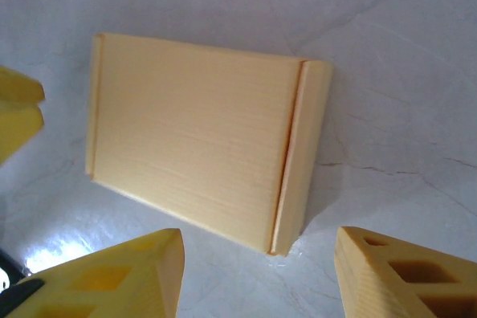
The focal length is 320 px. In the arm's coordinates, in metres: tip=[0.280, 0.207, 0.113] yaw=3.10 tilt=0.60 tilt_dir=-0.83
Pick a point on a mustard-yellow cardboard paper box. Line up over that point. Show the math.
Mustard-yellow cardboard paper box: at (193, 142)
Where the gripper would land: (334, 177)
Gap right in the picture ≈ -0.071 m
Gap up in the picture ≈ 0.022 m
Picture right, in the arm's axes = (cos(yaw), sin(yaw)) = (cos(3.10), sin(3.10)) = (-0.999, 0.042)
Picture up, in the arm's axes = (-sin(yaw), cos(yaw)) = (-0.042, -0.999)
Move = gap right × picture right + gap up × picture up = -0.071 × (-0.999, 0.042) + 0.022 × (-0.042, -0.999) = (0.070, -0.025) m
Target = tip + move = (0.280, 0.207) + (0.070, -0.025) = (0.350, 0.182) m
Length of the move = √(0.070² + (-0.025)²) = 0.074 m
Lined up before the move (within 0.02 m)? 0.074 ≥ 0.02, so no
